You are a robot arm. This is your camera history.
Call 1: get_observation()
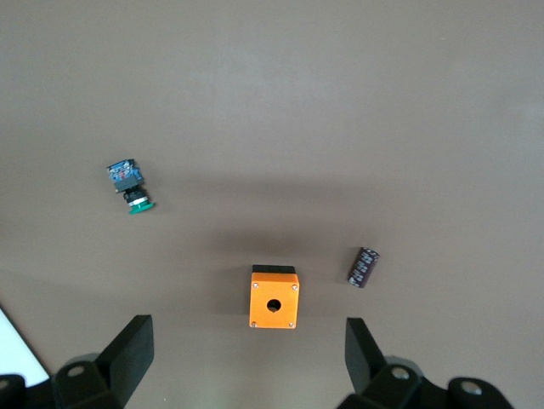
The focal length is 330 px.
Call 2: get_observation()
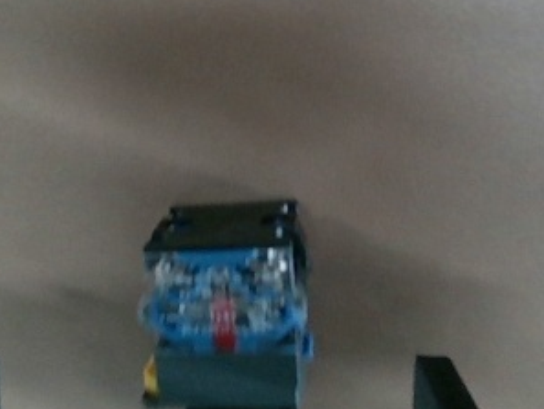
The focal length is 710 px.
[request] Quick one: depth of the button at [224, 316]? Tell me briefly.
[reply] 15.5 cm.
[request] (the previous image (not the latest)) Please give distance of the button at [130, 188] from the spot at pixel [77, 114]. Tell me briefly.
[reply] Looks like 13.4 cm.
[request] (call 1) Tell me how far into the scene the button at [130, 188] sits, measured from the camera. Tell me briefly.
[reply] 48.2 cm, roughly.
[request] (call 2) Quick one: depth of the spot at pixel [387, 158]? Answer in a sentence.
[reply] It's about 16.8 cm away.
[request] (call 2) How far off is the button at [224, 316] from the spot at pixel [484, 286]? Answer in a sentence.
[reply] My estimate is 6.7 cm.
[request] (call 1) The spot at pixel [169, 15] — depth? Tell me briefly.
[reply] Depth: 45.5 cm.
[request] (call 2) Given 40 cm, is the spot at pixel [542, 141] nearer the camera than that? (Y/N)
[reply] Y
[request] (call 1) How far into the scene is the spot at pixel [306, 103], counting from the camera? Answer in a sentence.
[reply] The depth is 49.2 cm.
